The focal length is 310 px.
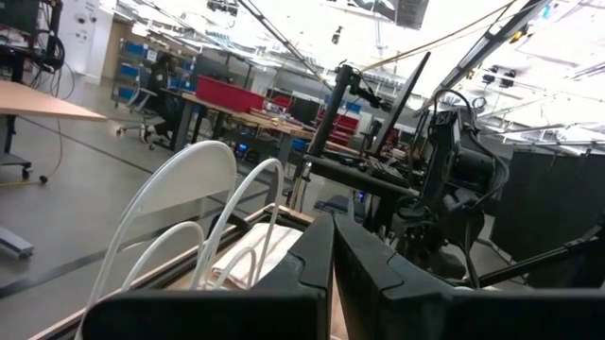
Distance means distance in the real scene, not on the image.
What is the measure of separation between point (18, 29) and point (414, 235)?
284.3 centimetres

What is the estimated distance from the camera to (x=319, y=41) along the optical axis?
478.2 cm

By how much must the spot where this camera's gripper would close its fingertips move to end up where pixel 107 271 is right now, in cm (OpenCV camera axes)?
(-14.7, 4.9, 10.1)

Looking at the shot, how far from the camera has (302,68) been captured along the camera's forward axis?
5039 millimetres

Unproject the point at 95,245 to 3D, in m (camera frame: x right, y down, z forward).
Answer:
(-1.317, 0.454, 1.909)

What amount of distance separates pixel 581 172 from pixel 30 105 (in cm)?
440.1

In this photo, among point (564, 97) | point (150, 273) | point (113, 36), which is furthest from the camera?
point (113, 36)

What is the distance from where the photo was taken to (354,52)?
15.415 feet

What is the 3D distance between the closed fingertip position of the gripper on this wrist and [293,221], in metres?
0.728

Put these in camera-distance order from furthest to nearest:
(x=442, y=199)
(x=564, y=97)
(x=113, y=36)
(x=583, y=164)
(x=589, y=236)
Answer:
(x=113, y=36) → (x=564, y=97) → (x=583, y=164) → (x=589, y=236) → (x=442, y=199)

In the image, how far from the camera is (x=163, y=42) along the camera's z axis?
5222 millimetres

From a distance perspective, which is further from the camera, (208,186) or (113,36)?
(113,36)

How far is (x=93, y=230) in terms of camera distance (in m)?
2.043

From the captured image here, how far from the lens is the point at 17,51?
2037 mm

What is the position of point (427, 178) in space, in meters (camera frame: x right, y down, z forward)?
(0.289, 0.012, 0.721)

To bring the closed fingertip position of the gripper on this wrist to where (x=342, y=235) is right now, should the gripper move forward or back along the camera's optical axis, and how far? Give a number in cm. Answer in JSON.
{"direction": "back", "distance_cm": 2.3}

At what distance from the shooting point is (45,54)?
214.7 cm

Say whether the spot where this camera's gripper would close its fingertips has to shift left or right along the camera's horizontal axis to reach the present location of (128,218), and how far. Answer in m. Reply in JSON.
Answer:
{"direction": "left", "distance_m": 0.133}

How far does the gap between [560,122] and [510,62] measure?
43.95 inches

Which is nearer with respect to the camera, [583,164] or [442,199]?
[442,199]

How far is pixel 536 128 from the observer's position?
4.453 meters

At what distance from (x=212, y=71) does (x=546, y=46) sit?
4325 millimetres

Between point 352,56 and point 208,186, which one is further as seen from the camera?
point 352,56

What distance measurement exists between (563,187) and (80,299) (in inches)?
165.27

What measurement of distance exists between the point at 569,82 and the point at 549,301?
5.489 metres

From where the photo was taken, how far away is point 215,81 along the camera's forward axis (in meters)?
2.860

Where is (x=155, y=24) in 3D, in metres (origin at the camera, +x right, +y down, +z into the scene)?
(-2.563, -2.552, 5.196)
